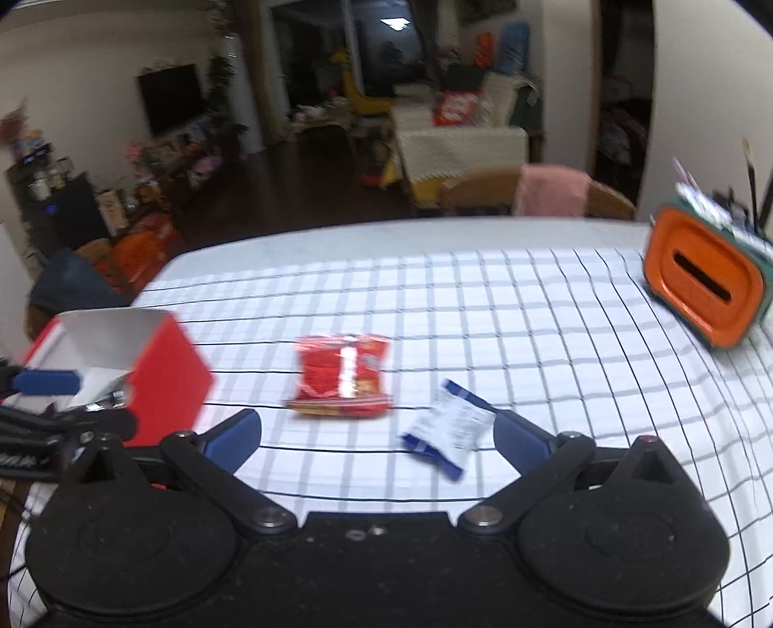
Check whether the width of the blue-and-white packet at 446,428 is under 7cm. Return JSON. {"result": true}
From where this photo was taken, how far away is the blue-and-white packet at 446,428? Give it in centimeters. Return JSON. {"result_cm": 29.3}
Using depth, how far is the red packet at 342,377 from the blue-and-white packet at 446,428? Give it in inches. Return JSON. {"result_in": 4.2}
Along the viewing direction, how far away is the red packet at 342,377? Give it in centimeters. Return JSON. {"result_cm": 33.1}
